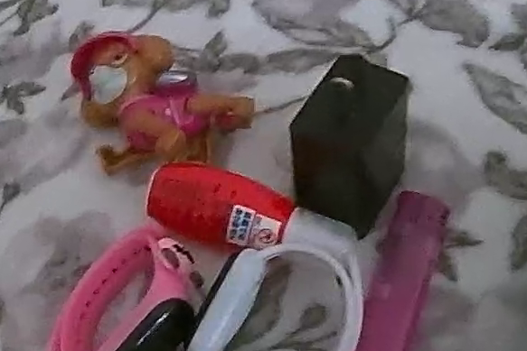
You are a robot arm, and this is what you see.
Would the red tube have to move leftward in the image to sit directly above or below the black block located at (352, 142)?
no
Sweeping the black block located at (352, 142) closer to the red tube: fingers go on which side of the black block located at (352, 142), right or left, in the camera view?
right
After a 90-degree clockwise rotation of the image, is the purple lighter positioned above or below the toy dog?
below
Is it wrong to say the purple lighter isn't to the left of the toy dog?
no
